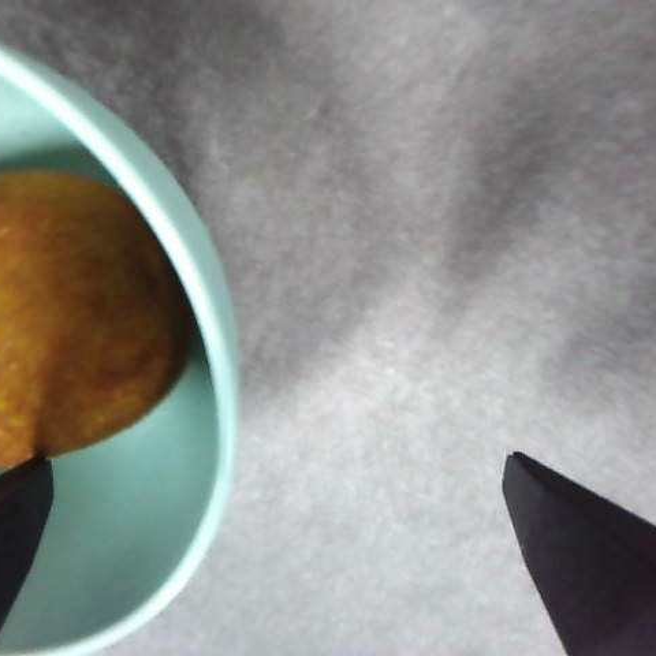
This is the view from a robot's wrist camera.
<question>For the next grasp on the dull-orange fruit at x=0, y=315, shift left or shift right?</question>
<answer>Left</answer>
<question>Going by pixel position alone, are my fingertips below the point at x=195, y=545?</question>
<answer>No</answer>
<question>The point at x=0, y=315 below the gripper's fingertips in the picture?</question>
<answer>No</answer>
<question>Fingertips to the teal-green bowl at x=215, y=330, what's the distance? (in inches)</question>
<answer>1.9 in</answer>
